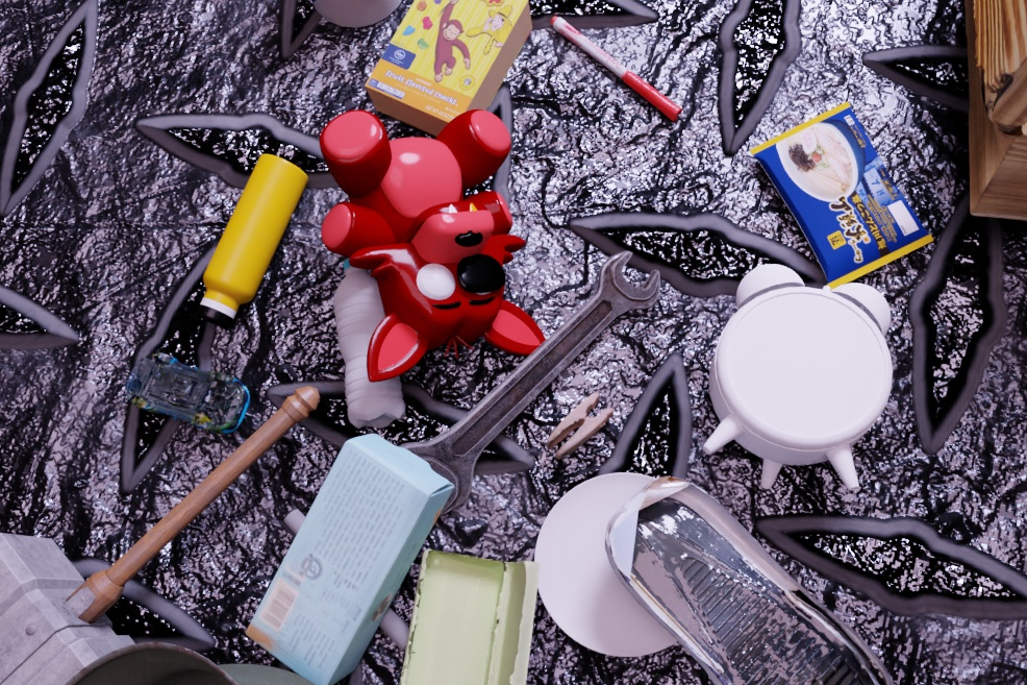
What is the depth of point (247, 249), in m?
0.768
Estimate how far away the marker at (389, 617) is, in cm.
73.2
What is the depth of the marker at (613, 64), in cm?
81.1
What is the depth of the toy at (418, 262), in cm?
73.5
